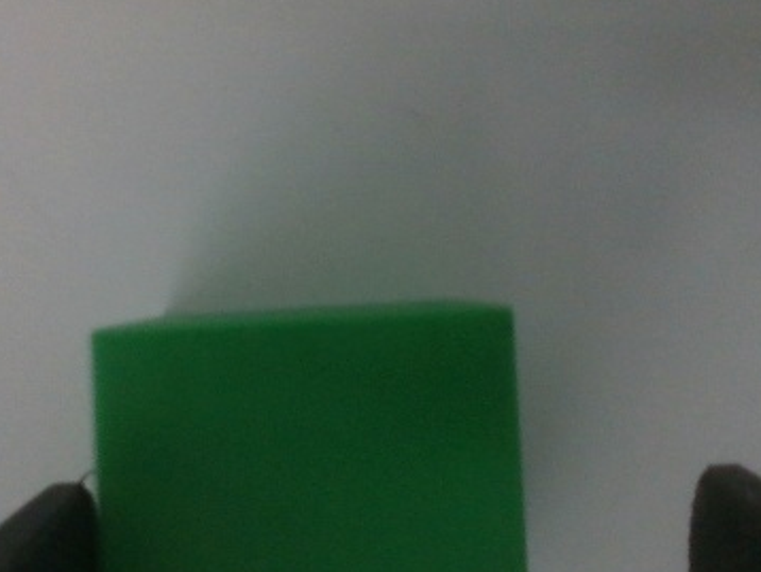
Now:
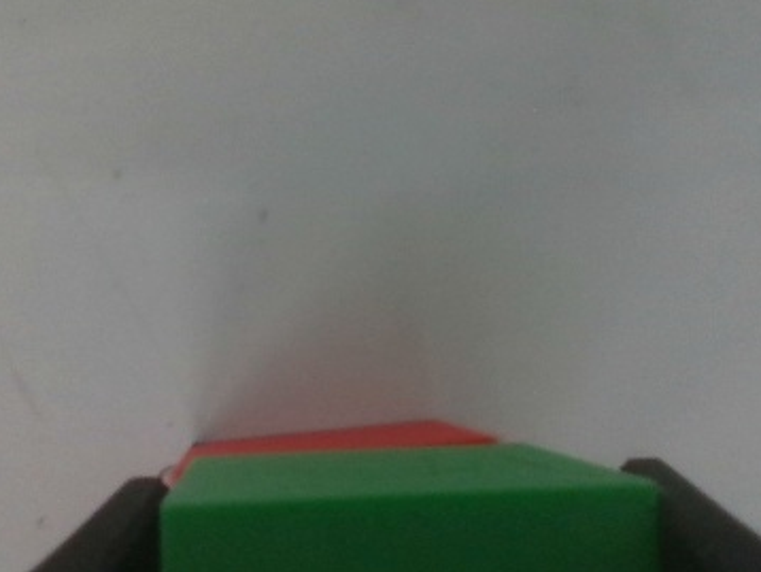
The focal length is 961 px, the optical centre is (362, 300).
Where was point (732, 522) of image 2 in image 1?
on the gripper
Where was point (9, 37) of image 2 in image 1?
out of view
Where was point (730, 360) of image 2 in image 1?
out of view
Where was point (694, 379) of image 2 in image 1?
out of view
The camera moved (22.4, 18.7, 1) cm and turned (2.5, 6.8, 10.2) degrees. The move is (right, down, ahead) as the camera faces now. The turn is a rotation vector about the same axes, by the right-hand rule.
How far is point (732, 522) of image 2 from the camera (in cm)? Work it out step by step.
Same point in image 1: it moves with the camera, so can't triangulate
Estimated depth ≈ 10.1 cm
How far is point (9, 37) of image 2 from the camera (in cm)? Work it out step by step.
Same point in image 1: out of view, so can't triangulate
Estimated depth ≈ 18.5 cm
